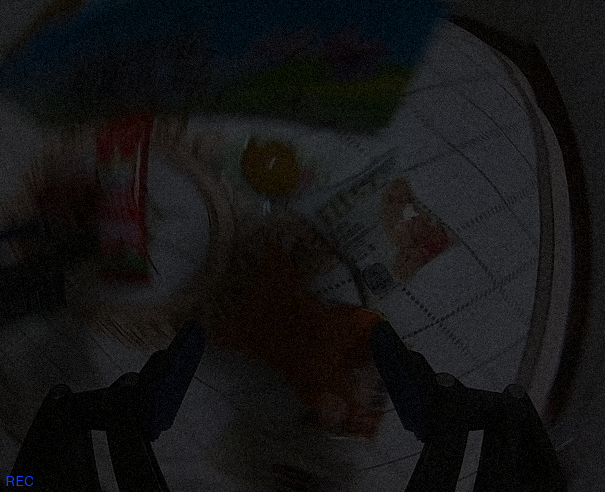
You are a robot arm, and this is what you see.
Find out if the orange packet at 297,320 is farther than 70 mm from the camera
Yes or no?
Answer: yes
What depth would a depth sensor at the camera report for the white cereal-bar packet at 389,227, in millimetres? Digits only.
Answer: 174
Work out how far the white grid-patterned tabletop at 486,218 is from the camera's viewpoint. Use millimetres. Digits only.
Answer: 169
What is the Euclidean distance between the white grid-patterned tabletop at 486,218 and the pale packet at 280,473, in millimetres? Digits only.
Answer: 266
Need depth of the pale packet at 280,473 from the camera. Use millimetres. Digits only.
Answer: 171
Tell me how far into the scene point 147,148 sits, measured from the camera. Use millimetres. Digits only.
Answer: 174
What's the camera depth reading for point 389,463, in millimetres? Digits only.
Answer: 163
